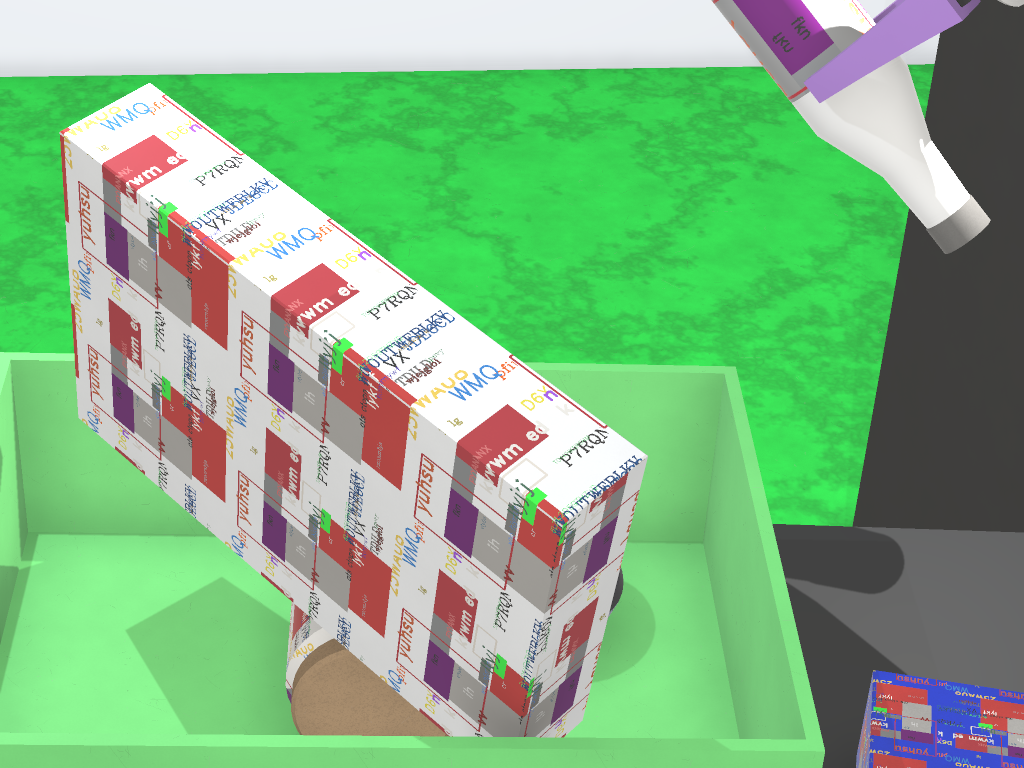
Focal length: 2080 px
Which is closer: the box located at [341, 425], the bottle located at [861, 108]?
The box
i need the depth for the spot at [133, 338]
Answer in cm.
97.0 centimeters
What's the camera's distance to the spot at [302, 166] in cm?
312.8 centimeters
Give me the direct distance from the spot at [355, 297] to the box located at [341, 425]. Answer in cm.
5.5 centimeters
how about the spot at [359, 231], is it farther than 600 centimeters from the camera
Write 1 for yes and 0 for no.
0
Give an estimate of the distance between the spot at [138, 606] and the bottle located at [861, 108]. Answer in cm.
47.0 centimeters
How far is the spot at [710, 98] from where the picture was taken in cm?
339.0 centimeters
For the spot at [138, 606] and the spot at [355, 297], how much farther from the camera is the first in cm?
26.2 centimeters
